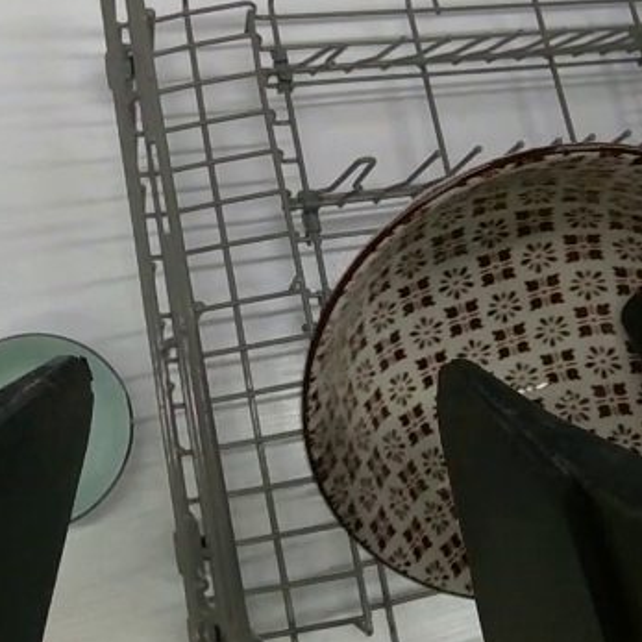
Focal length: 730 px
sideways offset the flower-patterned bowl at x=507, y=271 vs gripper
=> right by 6.6 centimetres
